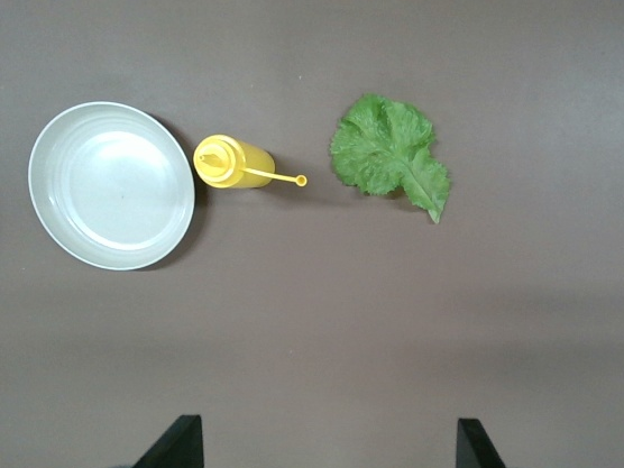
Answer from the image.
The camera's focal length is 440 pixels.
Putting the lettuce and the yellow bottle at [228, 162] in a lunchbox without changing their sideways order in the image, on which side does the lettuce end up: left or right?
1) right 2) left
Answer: 1
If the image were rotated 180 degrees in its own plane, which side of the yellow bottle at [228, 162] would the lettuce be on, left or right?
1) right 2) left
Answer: 2
